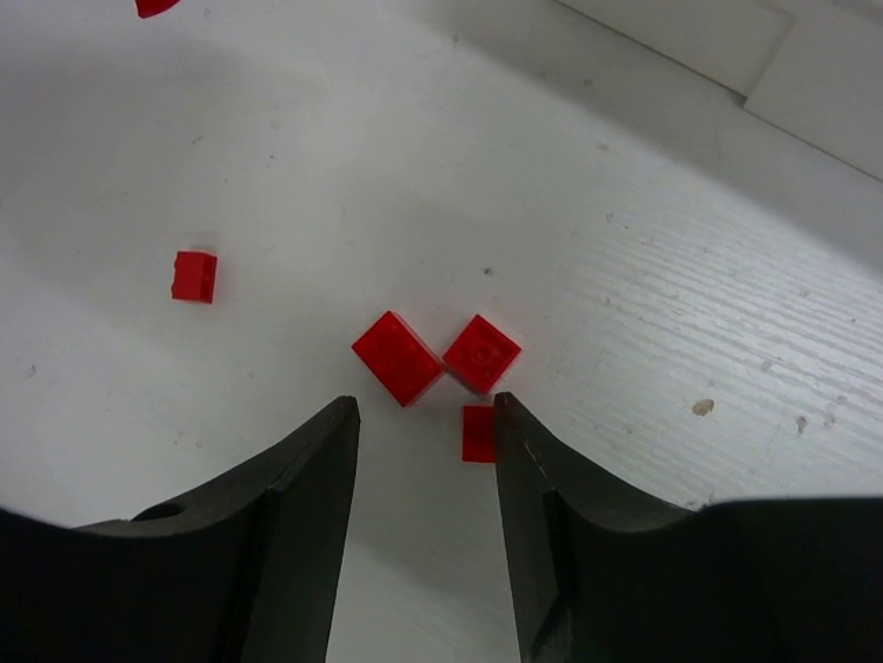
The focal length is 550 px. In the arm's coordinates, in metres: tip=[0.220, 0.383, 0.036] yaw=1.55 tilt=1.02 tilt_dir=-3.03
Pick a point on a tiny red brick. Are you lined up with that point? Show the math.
Tiny red brick: pixel (400, 359)
Where the gripper would land if lowered straight down: (435, 406)
Gap right in the image ≈ -0.009 m
Gap up in the image ≈ 0.014 m
Image right, in the arm's axes = (cos(yaw), sin(yaw)) = (cos(1.55), sin(1.55)) = (0.021, 1.000)
Image up, in the arm's axes = (-sin(yaw), cos(yaw)) = (-1.000, 0.021)
Move = gap right * image right + gap up * image up = -0.009 * (0.021, 1.000) + 0.014 * (-1.000, 0.021) = (-0.014, -0.009) m
Goal = tip + move = (0.220, 0.383) + (-0.014, -0.009) = (0.206, 0.374) m
Distance to move = sqrt((-0.014)^2 + (-0.009)^2) = 0.017 m
Lined up (within 0.02 m)? 0.017 < 0.02, so yes
